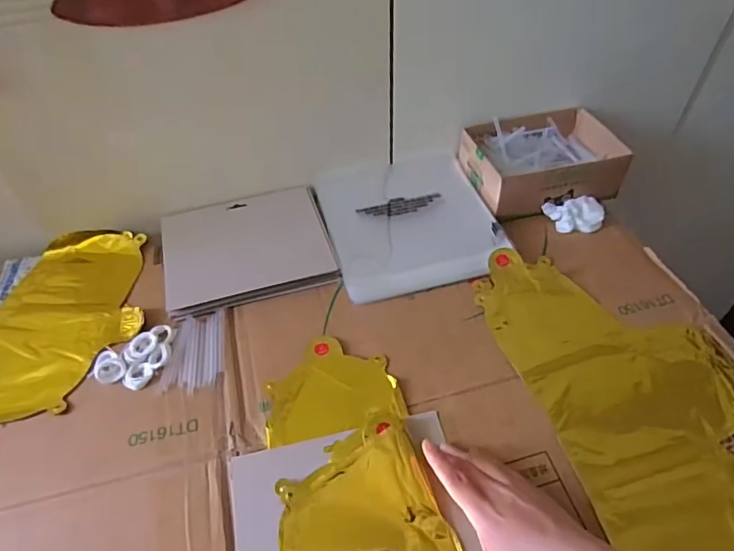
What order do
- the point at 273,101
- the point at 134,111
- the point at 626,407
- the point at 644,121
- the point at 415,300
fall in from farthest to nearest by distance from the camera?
the point at 644,121 > the point at 273,101 > the point at 134,111 > the point at 415,300 > the point at 626,407

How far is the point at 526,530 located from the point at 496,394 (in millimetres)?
141

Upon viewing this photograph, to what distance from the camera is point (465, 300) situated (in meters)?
0.561

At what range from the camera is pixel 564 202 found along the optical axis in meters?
0.642

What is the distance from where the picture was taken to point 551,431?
45.6 centimetres

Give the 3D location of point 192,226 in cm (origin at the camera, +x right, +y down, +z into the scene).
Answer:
(-22.1, -6.2, 63.2)

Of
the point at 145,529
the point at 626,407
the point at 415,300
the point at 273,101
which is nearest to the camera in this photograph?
the point at 145,529

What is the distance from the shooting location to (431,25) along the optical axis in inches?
25.53

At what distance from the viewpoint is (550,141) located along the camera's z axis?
710mm

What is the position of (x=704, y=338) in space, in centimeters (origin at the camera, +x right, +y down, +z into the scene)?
(35.1, 6.6, 51.9)

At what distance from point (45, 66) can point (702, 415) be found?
0.758 meters

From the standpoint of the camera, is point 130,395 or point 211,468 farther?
point 130,395

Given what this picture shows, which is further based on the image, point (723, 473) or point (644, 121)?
point (644, 121)

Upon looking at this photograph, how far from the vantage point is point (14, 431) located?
0.474m

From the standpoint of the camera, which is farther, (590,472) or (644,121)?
(644,121)

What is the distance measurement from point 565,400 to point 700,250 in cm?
100.6

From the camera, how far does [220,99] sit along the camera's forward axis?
2.183 ft

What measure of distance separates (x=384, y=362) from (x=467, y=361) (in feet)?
0.275

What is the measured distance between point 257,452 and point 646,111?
729 millimetres

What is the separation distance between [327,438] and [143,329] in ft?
0.789

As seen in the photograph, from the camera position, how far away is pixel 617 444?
450mm

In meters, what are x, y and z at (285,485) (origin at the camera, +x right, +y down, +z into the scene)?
(-0.069, 0.177, 0.420)

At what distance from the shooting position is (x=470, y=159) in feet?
2.197
